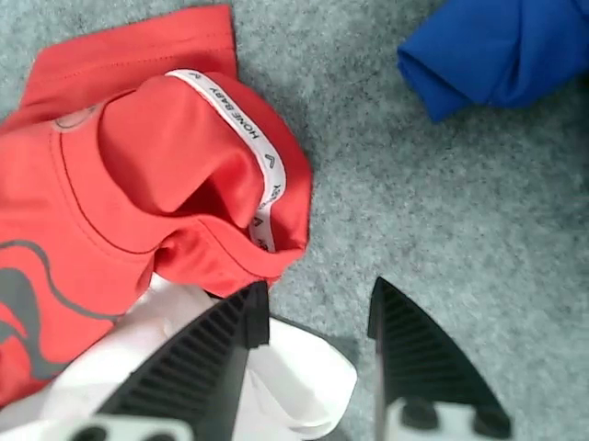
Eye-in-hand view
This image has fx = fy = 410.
which is nearer, the blue shirt at column 496, row 45 or the spot at pixel column 311, row 51
The blue shirt at column 496, row 45

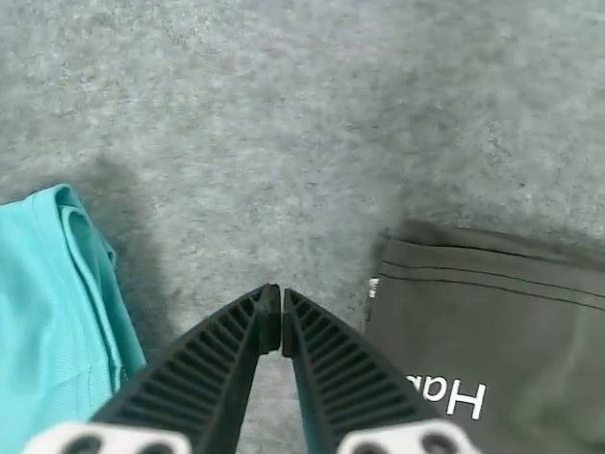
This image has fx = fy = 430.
which is nearer, the spot at pixel column 213, row 326 or the spot at pixel column 580, row 144
The spot at pixel column 213, row 326

